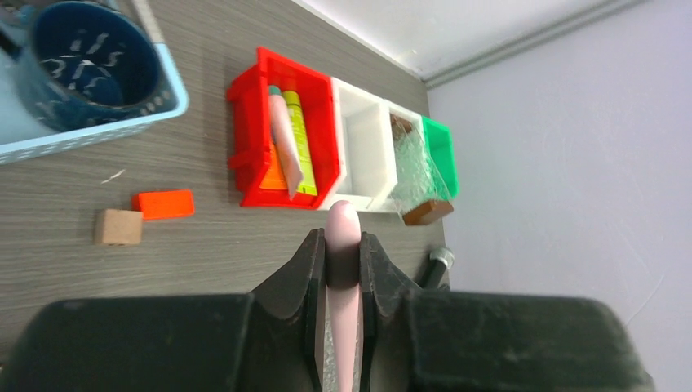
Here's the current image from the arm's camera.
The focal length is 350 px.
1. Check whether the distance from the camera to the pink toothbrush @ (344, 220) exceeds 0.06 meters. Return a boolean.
true
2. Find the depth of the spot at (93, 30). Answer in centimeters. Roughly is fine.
around 29 centimeters
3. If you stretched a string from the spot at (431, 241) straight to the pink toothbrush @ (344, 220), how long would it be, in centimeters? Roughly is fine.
around 68 centimeters
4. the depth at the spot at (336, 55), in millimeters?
around 641 millimeters
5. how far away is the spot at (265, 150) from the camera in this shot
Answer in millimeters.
around 383 millimeters
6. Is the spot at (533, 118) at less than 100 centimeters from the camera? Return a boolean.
true
